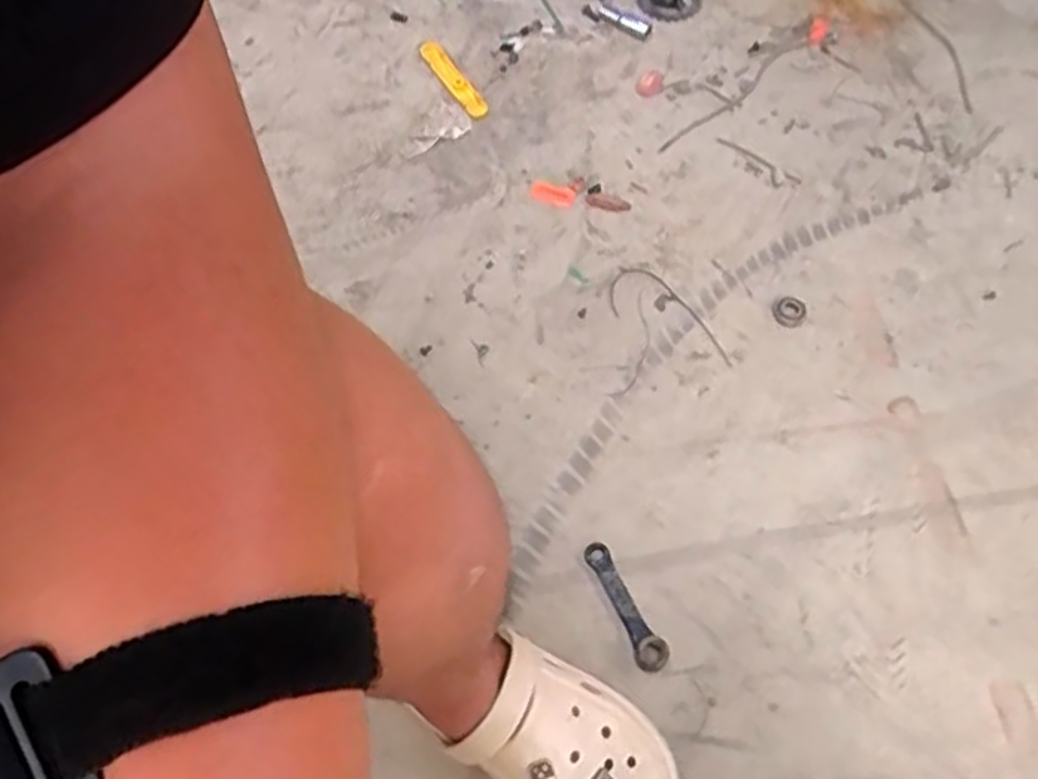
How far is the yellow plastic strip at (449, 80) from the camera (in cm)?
107.7
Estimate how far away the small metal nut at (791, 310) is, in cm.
90.7
